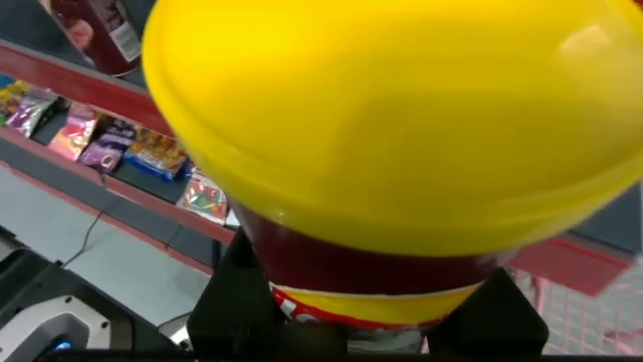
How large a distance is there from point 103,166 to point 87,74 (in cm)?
53.3

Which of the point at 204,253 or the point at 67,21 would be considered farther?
the point at 204,253

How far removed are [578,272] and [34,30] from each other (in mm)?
627

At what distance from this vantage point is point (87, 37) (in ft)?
1.00

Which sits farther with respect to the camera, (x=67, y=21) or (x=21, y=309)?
(x=21, y=309)

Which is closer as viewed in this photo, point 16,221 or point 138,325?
point 138,325

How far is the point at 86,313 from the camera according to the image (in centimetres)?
36.9

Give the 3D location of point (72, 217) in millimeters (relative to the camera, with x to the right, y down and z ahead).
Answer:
(-938, 139, 1264)

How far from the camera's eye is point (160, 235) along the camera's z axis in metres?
1.14

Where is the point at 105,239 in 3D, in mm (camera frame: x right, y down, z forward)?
(-783, 216, 1219)

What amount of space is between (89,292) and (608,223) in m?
0.51

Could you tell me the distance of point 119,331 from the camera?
0.36m

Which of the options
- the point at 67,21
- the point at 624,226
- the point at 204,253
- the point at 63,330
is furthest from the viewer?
the point at 204,253

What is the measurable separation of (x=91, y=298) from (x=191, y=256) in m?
0.74

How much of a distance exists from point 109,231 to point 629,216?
56.02 inches

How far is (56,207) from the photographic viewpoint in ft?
4.24

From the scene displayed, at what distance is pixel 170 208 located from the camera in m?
0.76

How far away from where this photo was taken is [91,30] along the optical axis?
0.993 feet

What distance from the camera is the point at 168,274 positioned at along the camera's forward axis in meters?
1.14

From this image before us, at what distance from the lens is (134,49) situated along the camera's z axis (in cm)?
34.1

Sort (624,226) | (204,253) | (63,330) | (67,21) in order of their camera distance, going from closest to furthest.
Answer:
1. (624,226)
2. (67,21)
3. (63,330)
4. (204,253)

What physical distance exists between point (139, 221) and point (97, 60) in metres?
0.98

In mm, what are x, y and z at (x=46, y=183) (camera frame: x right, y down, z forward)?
(-1053, 8, 1283)
